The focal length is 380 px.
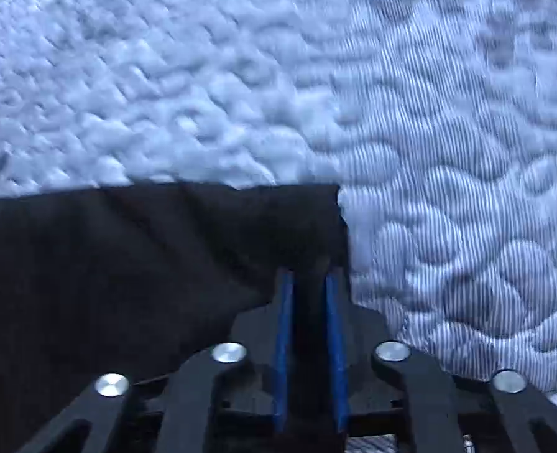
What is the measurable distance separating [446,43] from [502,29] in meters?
0.036

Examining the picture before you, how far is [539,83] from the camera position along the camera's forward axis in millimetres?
145

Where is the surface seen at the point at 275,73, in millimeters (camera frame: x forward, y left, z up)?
(185, 2, 78)

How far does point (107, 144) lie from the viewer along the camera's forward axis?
0.206 metres

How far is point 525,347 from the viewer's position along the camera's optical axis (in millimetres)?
126

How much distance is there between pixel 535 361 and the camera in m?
0.122

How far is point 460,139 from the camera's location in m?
0.152

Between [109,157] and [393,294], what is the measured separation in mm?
166

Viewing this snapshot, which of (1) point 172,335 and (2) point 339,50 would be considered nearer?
(1) point 172,335

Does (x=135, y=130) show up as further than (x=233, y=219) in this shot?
Yes

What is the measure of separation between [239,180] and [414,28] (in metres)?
0.122

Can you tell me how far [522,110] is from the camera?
5.72 inches

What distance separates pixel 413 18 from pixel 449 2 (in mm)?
28

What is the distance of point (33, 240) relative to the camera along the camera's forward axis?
0.174 metres

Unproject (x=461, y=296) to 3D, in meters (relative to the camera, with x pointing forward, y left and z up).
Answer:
(0.139, -0.072, -0.030)

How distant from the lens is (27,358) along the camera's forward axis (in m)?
0.158

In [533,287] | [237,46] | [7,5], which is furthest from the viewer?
[7,5]

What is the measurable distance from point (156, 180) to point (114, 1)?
0.661 ft

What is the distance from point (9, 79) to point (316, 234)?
1.096 feet

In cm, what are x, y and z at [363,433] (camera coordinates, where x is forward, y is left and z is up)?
(6.8, -1.6, -4.2)

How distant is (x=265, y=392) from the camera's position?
0.237 feet

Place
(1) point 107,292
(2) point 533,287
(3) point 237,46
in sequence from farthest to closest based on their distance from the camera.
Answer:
1. (3) point 237,46
2. (1) point 107,292
3. (2) point 533,287

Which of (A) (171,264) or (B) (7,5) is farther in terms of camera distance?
(B) (7,5)
